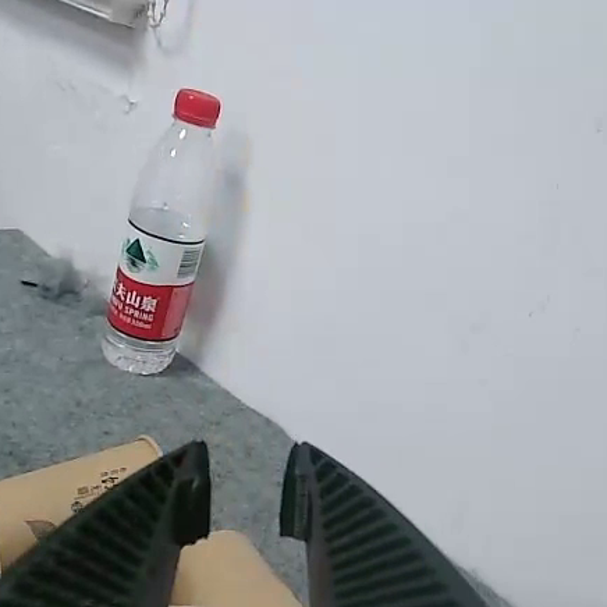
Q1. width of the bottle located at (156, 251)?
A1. 2.5 in.

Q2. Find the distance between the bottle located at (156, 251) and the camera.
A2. 19.9 in.

